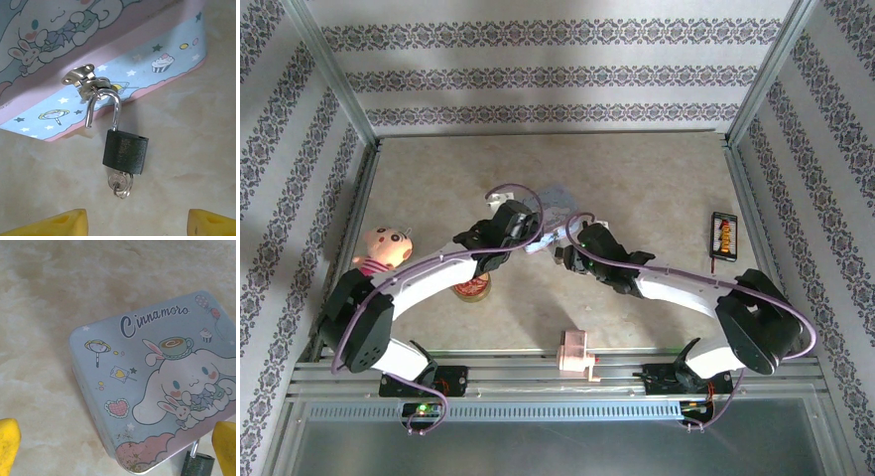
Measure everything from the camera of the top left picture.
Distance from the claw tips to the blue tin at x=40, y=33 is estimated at 5 inches.
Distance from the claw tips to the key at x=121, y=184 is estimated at 3 inches.
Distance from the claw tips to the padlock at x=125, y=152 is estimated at 3 inches.
